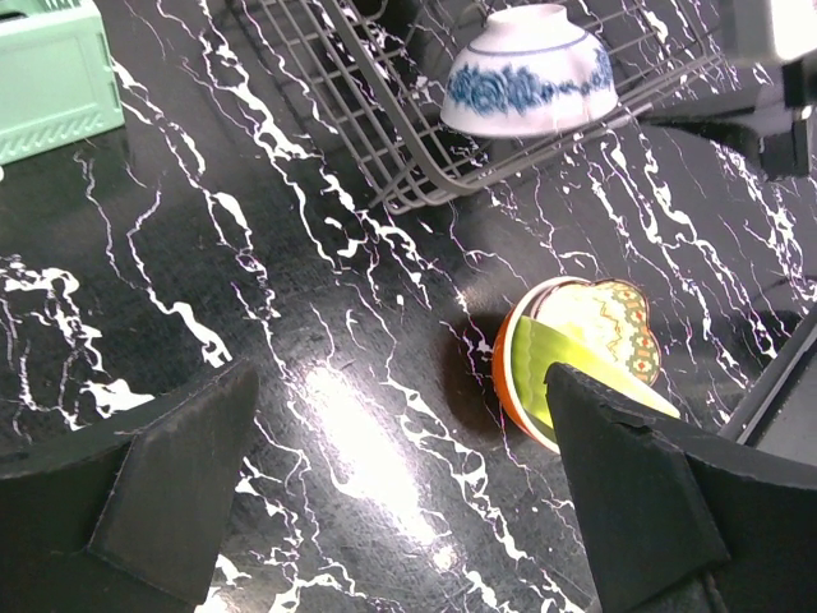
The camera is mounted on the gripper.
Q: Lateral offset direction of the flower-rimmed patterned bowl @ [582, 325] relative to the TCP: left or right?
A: right
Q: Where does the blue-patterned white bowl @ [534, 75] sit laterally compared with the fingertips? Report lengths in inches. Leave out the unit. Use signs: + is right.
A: 2.9
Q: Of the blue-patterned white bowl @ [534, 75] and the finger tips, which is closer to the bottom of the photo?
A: the finger tips
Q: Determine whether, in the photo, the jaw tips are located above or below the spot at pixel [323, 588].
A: above
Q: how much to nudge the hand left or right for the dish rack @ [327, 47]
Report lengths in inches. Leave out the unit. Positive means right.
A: -2.2
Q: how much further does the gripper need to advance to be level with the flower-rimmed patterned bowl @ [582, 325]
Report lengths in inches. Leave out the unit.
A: 5.3
